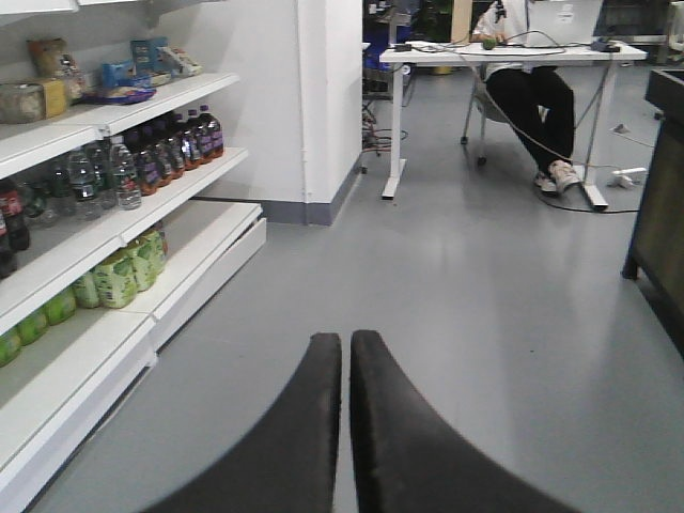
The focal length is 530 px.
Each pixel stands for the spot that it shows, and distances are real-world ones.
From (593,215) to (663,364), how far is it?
45.65 inches

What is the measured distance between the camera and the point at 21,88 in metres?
1.401

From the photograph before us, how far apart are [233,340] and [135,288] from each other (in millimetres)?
349

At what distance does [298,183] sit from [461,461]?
2.439m

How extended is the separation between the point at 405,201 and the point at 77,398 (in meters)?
1.895

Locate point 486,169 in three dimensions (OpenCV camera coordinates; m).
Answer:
(0.898, -0.434, 3.263)

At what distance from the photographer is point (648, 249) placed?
183.1 centimetres

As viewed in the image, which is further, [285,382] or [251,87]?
[251,87]

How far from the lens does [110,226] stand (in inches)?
60.19

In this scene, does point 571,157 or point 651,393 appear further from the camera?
point 571,157

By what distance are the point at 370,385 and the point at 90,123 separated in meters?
1.485

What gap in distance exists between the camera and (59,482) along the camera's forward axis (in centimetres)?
125.3

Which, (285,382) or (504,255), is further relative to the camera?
(504,255)

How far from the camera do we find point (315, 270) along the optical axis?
2142 mm

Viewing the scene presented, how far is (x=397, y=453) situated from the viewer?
72 millimetres

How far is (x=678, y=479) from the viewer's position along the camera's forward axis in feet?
4.003

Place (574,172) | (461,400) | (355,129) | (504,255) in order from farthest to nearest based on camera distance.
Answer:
(355,129), (574,172), (504,255), (461,400)

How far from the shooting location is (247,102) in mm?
2362

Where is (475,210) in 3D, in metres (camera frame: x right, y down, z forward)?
(0.677, -0.151, 2.676)

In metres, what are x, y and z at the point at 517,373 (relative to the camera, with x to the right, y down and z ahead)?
(0.517, 0.391, 1.556)

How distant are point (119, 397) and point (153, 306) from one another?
0.890ft

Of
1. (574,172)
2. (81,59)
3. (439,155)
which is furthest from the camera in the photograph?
(439,155)

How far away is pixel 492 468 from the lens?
2.71 inches
